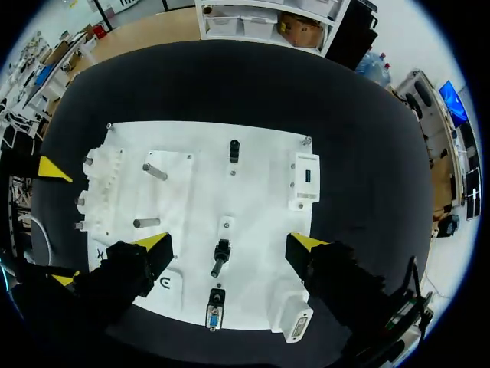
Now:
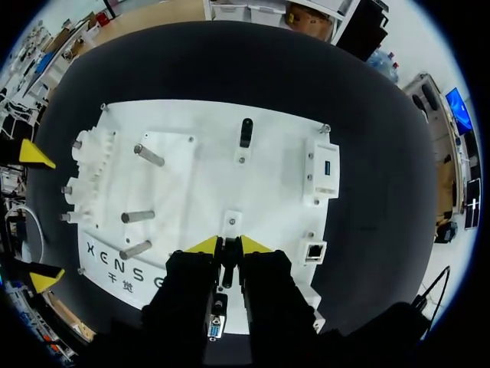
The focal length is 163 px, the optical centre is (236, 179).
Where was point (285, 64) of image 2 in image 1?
[272, 81]
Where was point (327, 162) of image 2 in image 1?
[307, 170]
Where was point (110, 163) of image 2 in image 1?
[119, 178]
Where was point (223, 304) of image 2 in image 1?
[221, 298]
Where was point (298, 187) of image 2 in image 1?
[284, 194]
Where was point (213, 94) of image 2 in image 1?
[207, 115]
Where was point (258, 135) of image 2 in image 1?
[247, 150]
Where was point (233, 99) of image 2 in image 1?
[225, 118]
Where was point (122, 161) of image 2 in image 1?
[129, 176]
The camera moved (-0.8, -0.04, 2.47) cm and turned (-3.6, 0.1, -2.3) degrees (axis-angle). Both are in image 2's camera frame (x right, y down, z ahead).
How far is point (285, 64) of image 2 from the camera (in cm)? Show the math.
Match in image 1: (272, 81)
Lens distortion: too large to triangulate
Estimated depth: about 17.0 cm
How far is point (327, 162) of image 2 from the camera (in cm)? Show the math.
Match in image 1: (307, 170)
Lens distortion: too large to triangulate
Estimated depth: about 12.2 cm
